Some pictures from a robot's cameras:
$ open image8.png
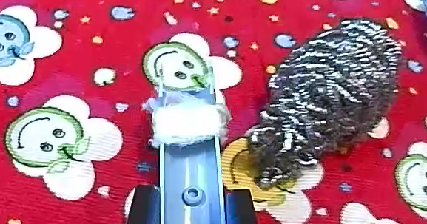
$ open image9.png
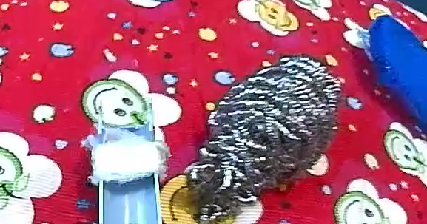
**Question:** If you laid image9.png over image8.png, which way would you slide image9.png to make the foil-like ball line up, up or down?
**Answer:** up

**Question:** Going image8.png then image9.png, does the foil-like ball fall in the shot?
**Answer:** yes

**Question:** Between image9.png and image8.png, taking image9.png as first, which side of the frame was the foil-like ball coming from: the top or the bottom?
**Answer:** the bottom

